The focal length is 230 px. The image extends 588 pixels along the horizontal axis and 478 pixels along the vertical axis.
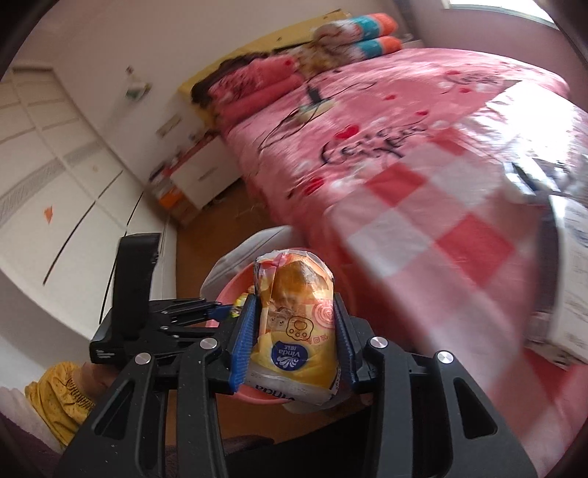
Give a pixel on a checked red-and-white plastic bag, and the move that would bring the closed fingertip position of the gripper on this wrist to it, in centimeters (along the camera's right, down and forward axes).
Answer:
(441, 221), offset (12.3, -5.5, 3.6)

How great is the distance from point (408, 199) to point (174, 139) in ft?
7.000

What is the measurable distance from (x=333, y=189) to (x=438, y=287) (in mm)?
289

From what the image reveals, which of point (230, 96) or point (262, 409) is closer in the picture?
point (262, 409)

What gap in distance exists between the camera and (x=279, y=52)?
4.716 feet

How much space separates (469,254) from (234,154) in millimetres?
1332

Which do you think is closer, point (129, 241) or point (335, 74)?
point (129, 241)

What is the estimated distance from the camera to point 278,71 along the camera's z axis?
1217mm

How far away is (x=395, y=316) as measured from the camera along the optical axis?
14.5 cm

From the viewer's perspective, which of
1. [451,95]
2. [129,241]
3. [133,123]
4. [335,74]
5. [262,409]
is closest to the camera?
[129,241]

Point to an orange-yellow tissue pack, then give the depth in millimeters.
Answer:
(294,324), 102 millimeters

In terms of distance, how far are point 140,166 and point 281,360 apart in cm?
229.6

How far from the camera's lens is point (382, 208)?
0.677 ft

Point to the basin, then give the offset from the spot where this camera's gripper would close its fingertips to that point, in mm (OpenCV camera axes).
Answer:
(228, 291), offset (-104, 37, 198)

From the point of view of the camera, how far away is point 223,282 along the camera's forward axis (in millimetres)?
434

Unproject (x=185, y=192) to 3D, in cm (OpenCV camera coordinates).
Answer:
(-89.5, -40.7, 165.2)

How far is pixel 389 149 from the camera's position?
414 millimetres

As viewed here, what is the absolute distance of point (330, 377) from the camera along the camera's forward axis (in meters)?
0.089

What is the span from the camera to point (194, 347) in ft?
0.237

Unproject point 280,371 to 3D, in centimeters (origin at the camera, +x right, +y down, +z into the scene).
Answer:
(-0.7, 5.8, 9.0)
